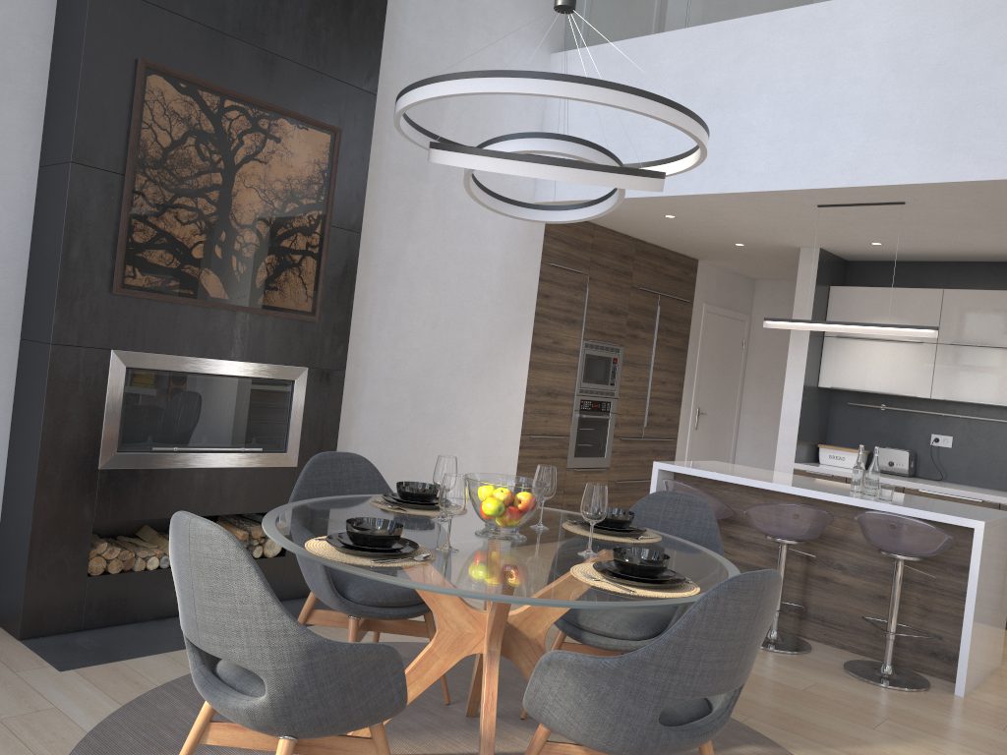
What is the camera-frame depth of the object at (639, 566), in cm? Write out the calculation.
Opposite edges: (594, 567), (684, 576)
Real size across the view: about 25.2 cm
Size in pixels = sqrt((684 - 594)^2 + (576 - 567)^2) = 90 px
Focal length: about 870 px
Distance from the camera = focal length * real size / size in pixels = 870 * 25.2 / 90 = 243.6 cm
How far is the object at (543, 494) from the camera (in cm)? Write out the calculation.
Opposite edges: (544, 464), (540, 533)
Real size across the view: about 24.1 cm
Size in pixels = sqrt((544 - 540)^2 + (533 - 464)^2) = 69 px
Distance from the camera = focal length * real size / size in pixels = 870 * 24.1 / 69 = 303.9 cm
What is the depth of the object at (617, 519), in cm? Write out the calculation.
Opposite edges: (597, 522), (639, 533)
Real size across the view: about 15.5 cm
Size in pixels = sqrt((639 - 597)^2 + (533 - 522)^2) = 43 px
Distance from the camera = focal length * real size / size in pixels = 870 * 15.5 / 43 = 313.6 cm
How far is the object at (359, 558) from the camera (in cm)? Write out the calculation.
Opposite edges: (304, 546), (433, 558)
Real size across the view: about 35.9 cm
Size in pixels = sqrt((433 - 304)^2 + (558 - 546)^2) = 130 px
Distance from the camera = focal length * real size / size in pixels = 870 * 35.9 / 130 = 240.3 cm
